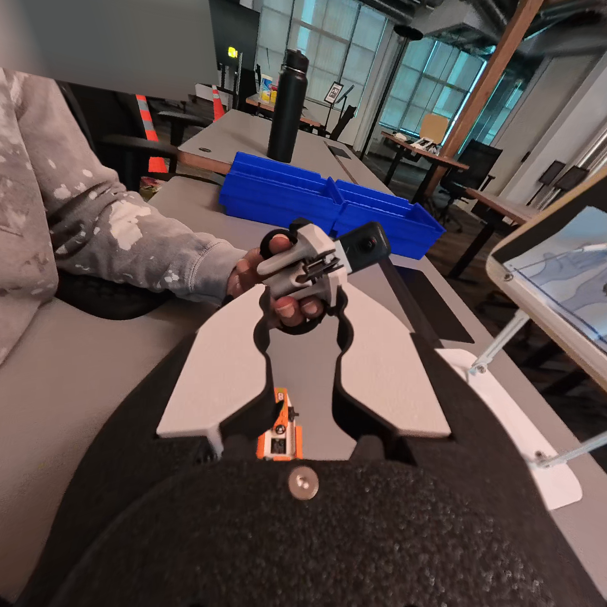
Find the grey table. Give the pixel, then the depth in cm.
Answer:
(98, 377), 26.7 cm

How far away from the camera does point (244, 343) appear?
0.291 ft

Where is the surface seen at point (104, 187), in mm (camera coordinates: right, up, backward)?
(-238, 139, -304)

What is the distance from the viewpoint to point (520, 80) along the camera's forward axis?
15.025ft

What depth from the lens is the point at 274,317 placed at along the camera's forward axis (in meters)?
0.21

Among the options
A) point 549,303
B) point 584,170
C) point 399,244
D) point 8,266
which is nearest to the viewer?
point 8,266

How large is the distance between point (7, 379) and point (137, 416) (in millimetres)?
302

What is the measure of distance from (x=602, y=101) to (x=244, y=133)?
17.419 feet

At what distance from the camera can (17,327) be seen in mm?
257

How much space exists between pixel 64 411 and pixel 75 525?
0.27 metres

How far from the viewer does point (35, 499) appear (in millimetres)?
191

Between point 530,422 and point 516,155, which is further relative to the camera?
point 516,155

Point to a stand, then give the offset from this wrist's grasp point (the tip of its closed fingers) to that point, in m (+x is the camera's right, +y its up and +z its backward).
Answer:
(558, 262), offset (0.303, 0.040, -0.158)

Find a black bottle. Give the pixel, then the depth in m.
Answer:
[289,105], 0.803 m

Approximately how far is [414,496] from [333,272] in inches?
4.90

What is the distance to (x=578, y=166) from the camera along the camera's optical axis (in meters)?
3.72

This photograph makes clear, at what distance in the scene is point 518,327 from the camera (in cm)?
35.9

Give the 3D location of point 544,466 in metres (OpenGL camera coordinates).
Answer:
(0.290, -0.197, -0.307)

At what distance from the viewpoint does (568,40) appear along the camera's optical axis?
3.67 m

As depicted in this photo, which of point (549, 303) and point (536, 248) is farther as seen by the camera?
point (536, 248)
